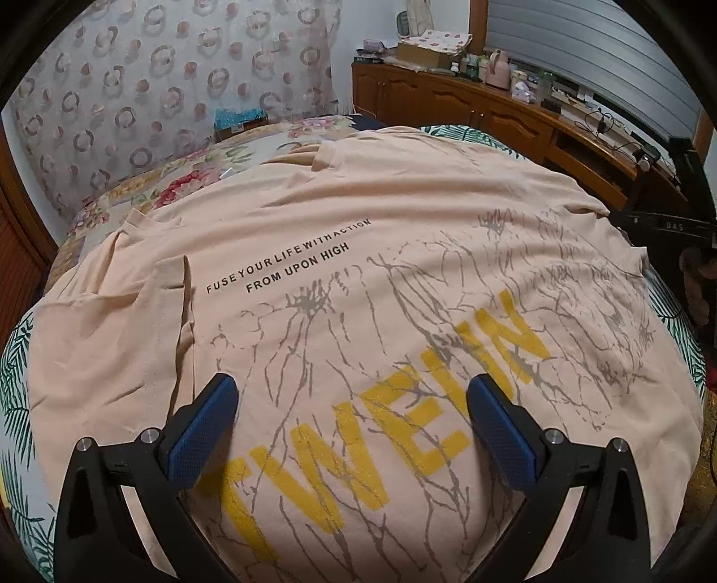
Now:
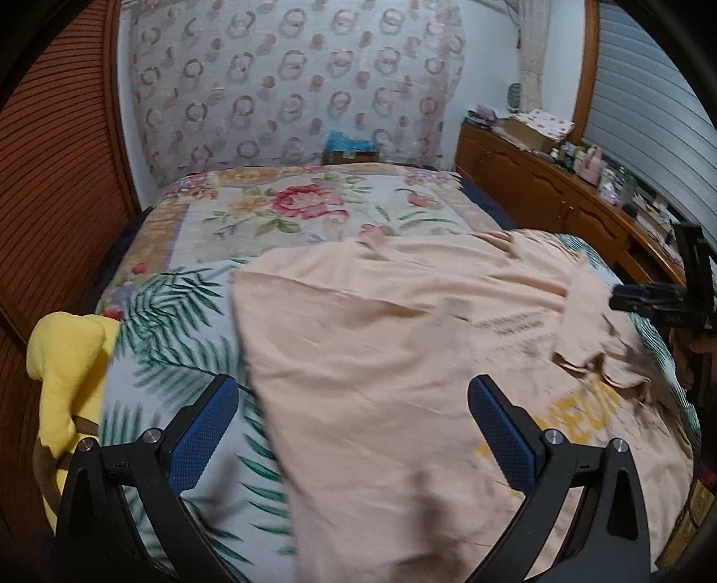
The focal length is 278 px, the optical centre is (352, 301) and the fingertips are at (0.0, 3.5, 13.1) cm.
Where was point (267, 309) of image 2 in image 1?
[43, 340]
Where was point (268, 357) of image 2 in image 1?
[33, 388]
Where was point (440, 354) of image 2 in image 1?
[146, 347]
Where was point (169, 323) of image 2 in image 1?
[13, 373]
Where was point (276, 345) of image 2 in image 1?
[43, 374]
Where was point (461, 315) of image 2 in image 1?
[174, 283]
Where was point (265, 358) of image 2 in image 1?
[32, 390]
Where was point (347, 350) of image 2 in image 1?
[80, 364]
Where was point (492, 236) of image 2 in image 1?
[296, 153]
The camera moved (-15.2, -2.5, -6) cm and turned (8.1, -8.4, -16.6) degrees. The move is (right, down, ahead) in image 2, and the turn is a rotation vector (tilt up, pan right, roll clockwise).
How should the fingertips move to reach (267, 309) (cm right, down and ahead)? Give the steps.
Same point in image 1: (43, 340)
Lens distortion: too large to triangulate
Estimated depth ≈ 19.5 cm
Right of the camera = (x − centre x) × depth ÷ focal length = (267 − 352) × 19.5 ÷ 278 = -6.0 cm
Down from the camera = (y − centre y) × depth ÷ focal length = (309 − 301) × 19.5 ÷ 278 = 0.6 cm
Offset = (right, down, depth) − fingertips = (-6.0, 0.6, 19.5) − (0.0, 3.5, 13.1) = (-6.0, -2.9, 6.4) cm
If I closed now, would that point be between the fingertips? no
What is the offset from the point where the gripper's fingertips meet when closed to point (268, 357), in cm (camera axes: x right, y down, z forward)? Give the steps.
Same point in image 1: (33, 388)
Lens distortion: too large to triangulate
Estimated depth ≈ 16.8 cm
Right of the camera ≈ -5.3 cm
Down from the camera ≈ 3.6 cm
Offset = (right, down, depth) − fingertips = (-5.3, 3.6, 16.8) − (0.0, 3.5, 13.1) = (-5.3, 0.1, 3.7) cm
If I closed now, would that point be between the fingertips? no
